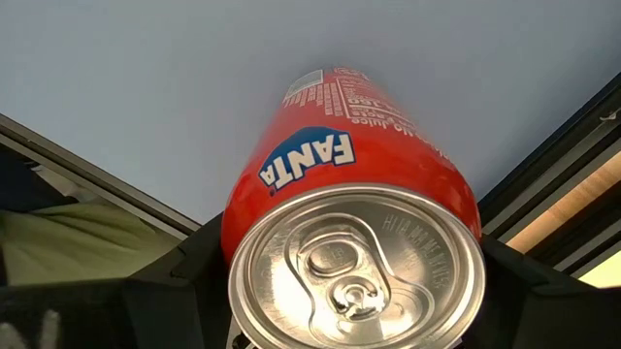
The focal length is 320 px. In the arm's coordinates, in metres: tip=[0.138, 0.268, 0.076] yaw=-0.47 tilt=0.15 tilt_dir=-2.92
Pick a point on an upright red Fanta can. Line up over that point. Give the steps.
Upright red Fanta can: pixel (351, 233)
Where the gripper would land: (342, 229)
Offset right in the picture ≈ 0.003 m
Offset up in the picture ≈ 0.026 m
Picture right, in the arm's axes = (cos(yaw), sin(yaw)) = (cos(-0.47), sin(-0.47)) = (0.892, -0.453)
Picture up, in the arm's axes = (-sin(yaw), cos(yaw)) = (0.453, 0.892)
Move = offset right × picture right + offset up × picture up = 0.003 × (0.892, -0.453) + 0.026 × (0.453, 0.892) = (0.014, 0.022) m
New position = tip + move = (0.138, 0.268) + (0.014, 0.022) = (0.152, 0.290) m
Distance to move = √(0.014² + 0.022²) = 0.026 m
Lined up before moving (within 0.02 m)? 0.026 ≥ 0.02, so no
